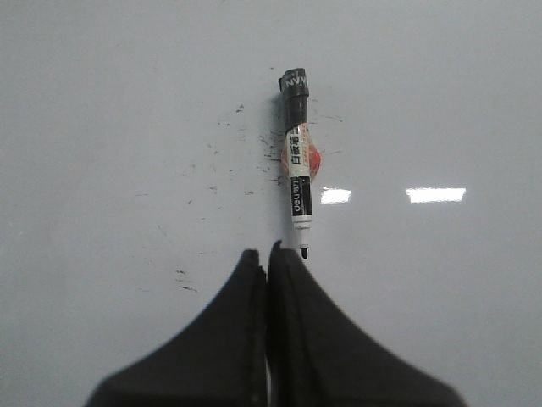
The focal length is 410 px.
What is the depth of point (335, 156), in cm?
32.6
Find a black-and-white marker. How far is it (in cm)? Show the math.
Pixel: (298, 170)
Edges: (292, 70), (308, 249)
Apparent size = sqrt((308 - 292)^2 + (249 - 70)^2) = 180 px
Physical size ≈ 13.4 cm
Depth = focal length * physical size / apparent size = 410 * 13.4 / 180 = 30.5 cm
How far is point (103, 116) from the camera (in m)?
0.337
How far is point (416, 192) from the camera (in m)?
0.321
